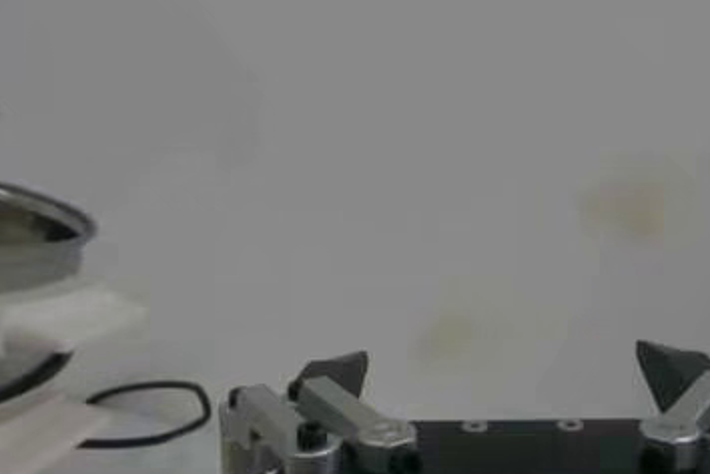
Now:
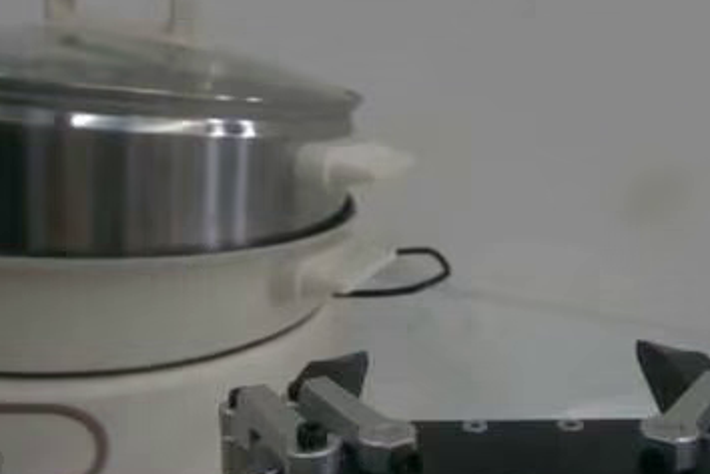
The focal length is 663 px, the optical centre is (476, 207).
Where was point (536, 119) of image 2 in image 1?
[326, 252]
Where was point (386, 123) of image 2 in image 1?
[159, 240]
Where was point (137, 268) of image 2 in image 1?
out of view
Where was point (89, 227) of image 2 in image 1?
out of view
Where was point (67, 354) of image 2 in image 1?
out of view
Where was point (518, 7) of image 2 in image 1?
[319, 136]
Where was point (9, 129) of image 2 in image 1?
out of view
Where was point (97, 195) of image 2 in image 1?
out of view
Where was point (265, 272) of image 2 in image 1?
out of view
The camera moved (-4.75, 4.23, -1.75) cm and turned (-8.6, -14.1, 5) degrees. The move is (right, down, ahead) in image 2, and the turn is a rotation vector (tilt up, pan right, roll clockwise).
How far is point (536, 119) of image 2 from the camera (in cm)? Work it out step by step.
Same point in image 1: (326, 252)
Lens distortion: small
Without the rotation = (326, 252) rotated by (8.6, 14.1, -5) degrees = (492, 158)
Parallax in x = 492 - 536 = -44 px
Pixels from centre = 492 - 476 = 16 px
Depth = (focal length * move right - pixels from centre * move ahead) / parallax = (663 * (-4.75) - 16 * (-1.75)) / (-44) = (-3149.25 - (-28)) / (-44) = -3121.25 / (-44) = 70.9 cm
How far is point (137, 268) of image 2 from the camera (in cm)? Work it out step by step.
Same point in image 1: out of view, so can't triangulate
Depth by eye ≈ 28.9 cm
